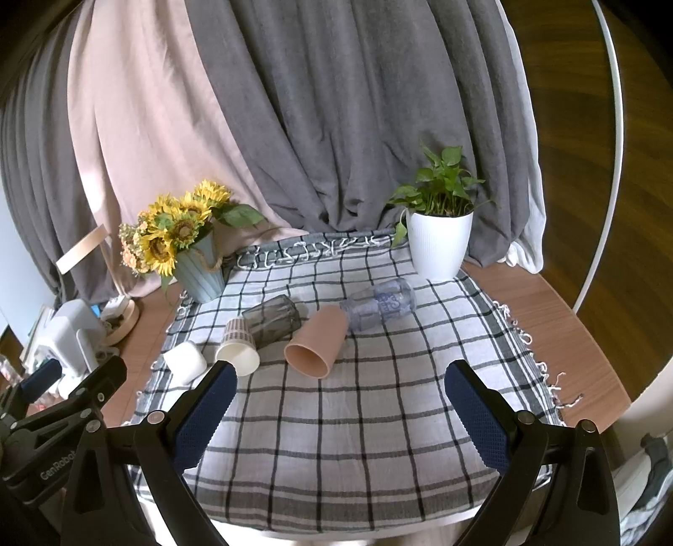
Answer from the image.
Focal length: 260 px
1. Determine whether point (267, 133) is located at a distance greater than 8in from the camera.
yes
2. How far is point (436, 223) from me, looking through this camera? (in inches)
17.0in
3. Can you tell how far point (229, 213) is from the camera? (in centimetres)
53.7cm
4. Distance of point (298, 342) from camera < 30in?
yes
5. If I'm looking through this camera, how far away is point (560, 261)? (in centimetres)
41.4cm
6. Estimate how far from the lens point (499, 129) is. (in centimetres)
35.3cm
